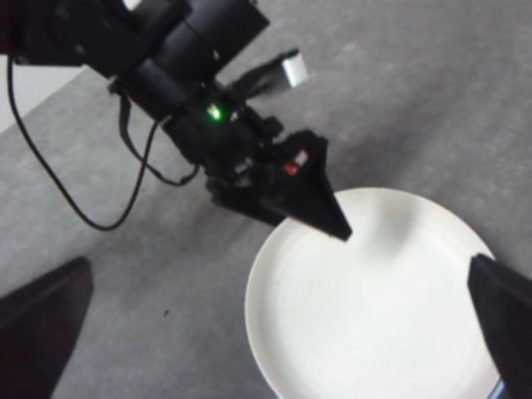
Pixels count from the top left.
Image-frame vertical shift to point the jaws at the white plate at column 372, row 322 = down
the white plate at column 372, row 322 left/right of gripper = right
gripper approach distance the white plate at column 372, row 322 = 23.5 centimetres
